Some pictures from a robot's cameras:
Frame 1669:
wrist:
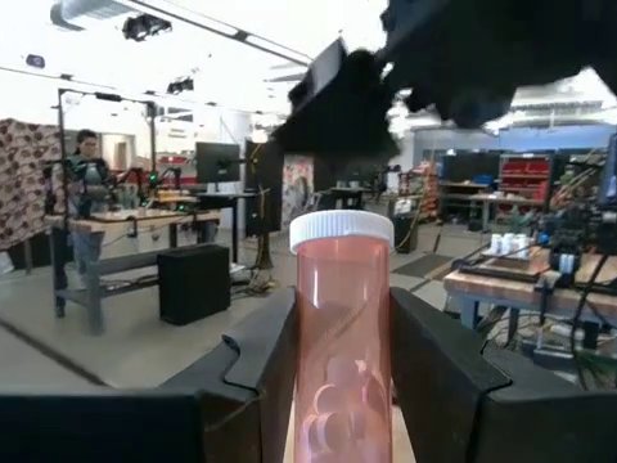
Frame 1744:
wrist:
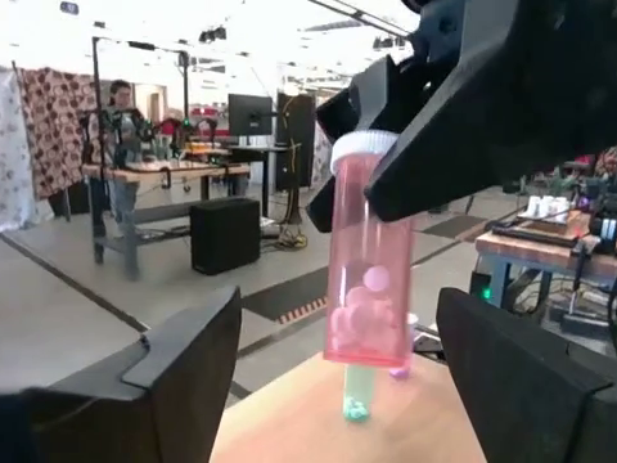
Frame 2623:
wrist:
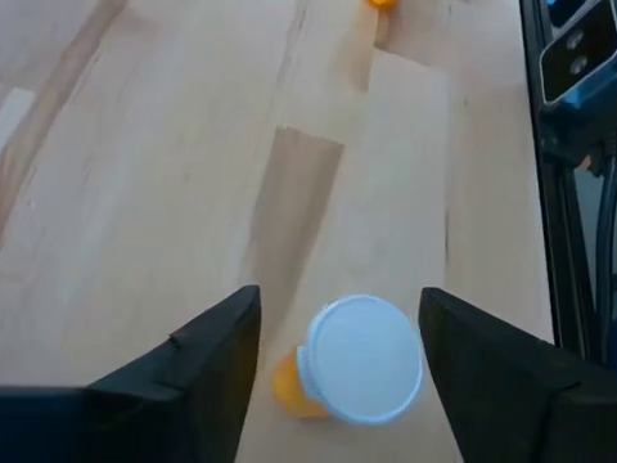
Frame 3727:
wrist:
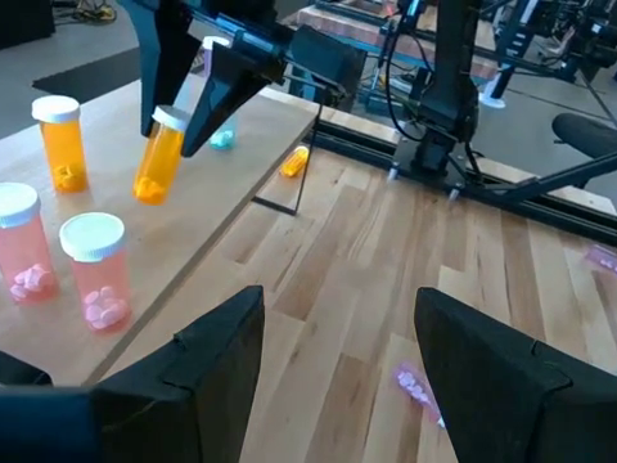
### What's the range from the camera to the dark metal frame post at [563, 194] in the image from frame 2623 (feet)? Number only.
0.7

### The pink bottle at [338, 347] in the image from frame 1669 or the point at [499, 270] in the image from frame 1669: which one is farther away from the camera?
point at [499, 270] in the image from frame 1669

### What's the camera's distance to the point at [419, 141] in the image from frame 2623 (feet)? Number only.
0.7

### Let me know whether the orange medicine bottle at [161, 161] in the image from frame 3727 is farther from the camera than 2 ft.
No.

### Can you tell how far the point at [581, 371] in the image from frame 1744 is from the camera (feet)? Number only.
0.2

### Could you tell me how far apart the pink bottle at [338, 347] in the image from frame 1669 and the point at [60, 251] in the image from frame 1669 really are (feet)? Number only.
12.8

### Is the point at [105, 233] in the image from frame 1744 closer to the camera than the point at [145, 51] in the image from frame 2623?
No.

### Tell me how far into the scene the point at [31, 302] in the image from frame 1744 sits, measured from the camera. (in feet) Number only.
9.2

